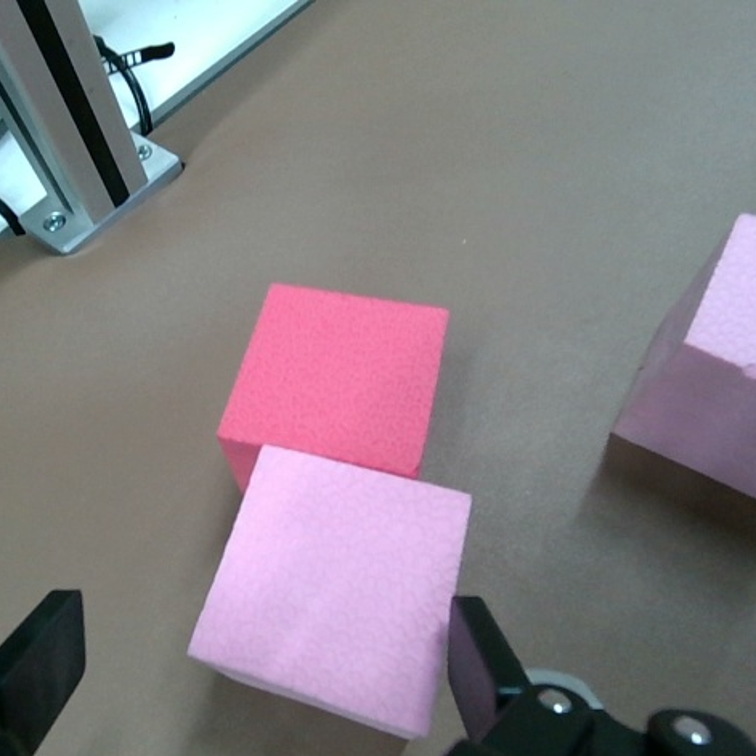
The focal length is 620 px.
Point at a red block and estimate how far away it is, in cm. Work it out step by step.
Position in the image: (344, 376)
Edge pixels: (234, 383), (431, 413)
Size in pixels = √((431 − 234)² + (413 − 383)²) = 199 px
Actual size ≈ 6.1 cm
Depth = focal length × actual size / size in pixels = 620 × 6.1 / 199 = 19.0 cm
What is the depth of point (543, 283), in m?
0.272
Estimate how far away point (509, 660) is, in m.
0.120
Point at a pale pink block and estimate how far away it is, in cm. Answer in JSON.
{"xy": [334, 610], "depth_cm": 15.6}
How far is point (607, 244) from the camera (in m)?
0.279
